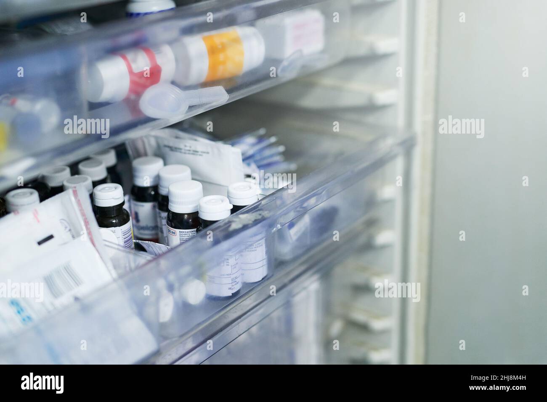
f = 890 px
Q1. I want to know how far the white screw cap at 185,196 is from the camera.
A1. From the viewpoint of this photo, the white screw cap at 185,196 is 694 millimeters away.

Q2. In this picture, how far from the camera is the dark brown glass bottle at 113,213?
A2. In this image, the depth of the dark brown glass bottle at 113,213 is roughly 695 millimeters.

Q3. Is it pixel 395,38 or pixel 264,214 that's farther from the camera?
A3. Of the pair pixel 395,38 and pixel 264,214, the one farther out is pixel 395,38.

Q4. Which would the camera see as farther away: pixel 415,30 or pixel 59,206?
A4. Between pixel 59,206 and pixel 415,30, the one that lies farther from the camera is pixel 415,30.

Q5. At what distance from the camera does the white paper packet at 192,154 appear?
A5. In camera coordinates, the white paper packet at 192,154 has a depth of 761 millimeters.

